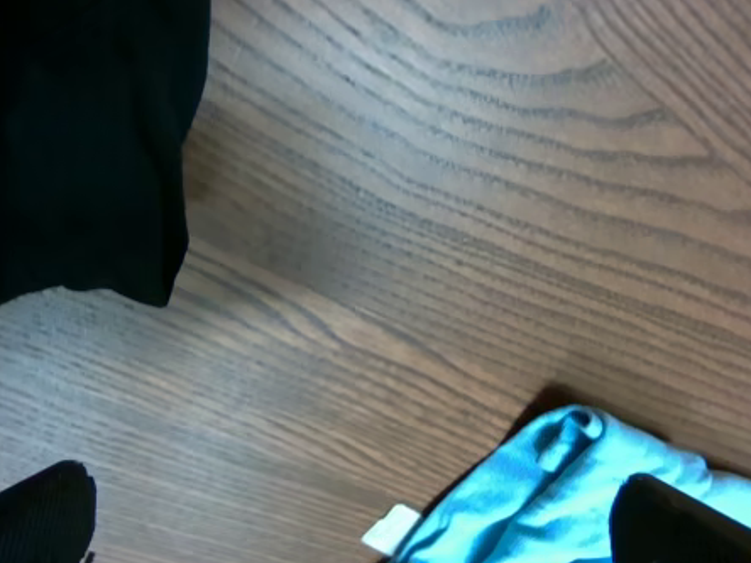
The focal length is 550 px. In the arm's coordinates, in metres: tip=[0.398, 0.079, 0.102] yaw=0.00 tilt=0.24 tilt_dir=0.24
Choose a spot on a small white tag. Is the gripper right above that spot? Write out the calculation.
Small white tag: pixel (386, 533)
Spot straight below the gripper: (282, 275)
Offset right in the picture ≈ 0.042 m
Offset up in the picture ≈ -0.132 m
Picture right, in the arm's axes = (cos(yaw), sin(yaw)) = (cos(0.00), sin(0.00)) = (1.000, 0.000)
Picture up, in the arm's axes = (-sin(yaw), cos(yaw)) = (0.000, 1.000)
Move = offset right × picture right + offset up × picture up = 0.042 × (1.000, 0.000) + (-0.132) × (0.000, 1.000) = (0.042, -0.132) m
Goal = tip + move = (0.398, 0.079) + (0.042, -0.132) = (0.440, -0.053) m
Distance to move = √(0.042² + (-0.132)²) = 0.139 m
Lined up (within 0.02 m)? 0.139 ≥ 0.02, so no
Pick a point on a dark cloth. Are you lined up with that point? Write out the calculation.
Dark cloth: pixel (90, 58)
Spot straight below the gripper: (282, 275)
Offset right in the picture ≈ -0.040 m
Offset up in the picture ≈ 0.070 m
Picture right, in the arm's axes = (cos(yaw), sin(yaw)) = (cos(0.00), sin(0.00)) = (1.000, 0.000)
Picture up, in the arm's axes = (-sin(yaw), cos(yaw)) = (0.000, 1.000)
Move = offset right × picture right + offset up × picture up = -0.040 × (1.000, 0.000) + 0.070 × (0.000, 1.000) = (-0.040, 0.070) m
Goal = tip + move = (0.398, 0.079) + (-0.040, 0.070) = (0.358, 0.149) m
Distance to move = √((-0.040)² + 0.070²) = 0.081 m
Lined up (within 0.02 m)? 0.081 ≥ 0.02, so no
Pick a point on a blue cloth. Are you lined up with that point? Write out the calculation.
Blue cloth: pixel (511, 543)
Spot straight below the gripper: (282, 275)
Offset right in the picture ≈ 0.097 m
Offset up in the picture ≈ -0.133 m
Picture right, in the arm's axes = (cos(yaw), sin(yaw)) = (cos(0.00), sin(0.00)) = (1.000, 0.000)
Picture up, in the arm's axes = (-sin(yaw), cos(yaw)) = (0.000, 1.000)
Move = offset right × picture right + offset up × picture up = 0.097 × (1.000, 0.000) + (-0.133) × (0.000, 1.000) = (0.097, -0.133) m
Goal = tip + move = (0.398, 0.079) + (0.097, -0.133) = (0.495, -0.054) m
Distance to move = √(0.097² + (-0.133)²) = 0.165 m
Lined up (within 0.02 m)? 0.165 ≥ 0.02, so no
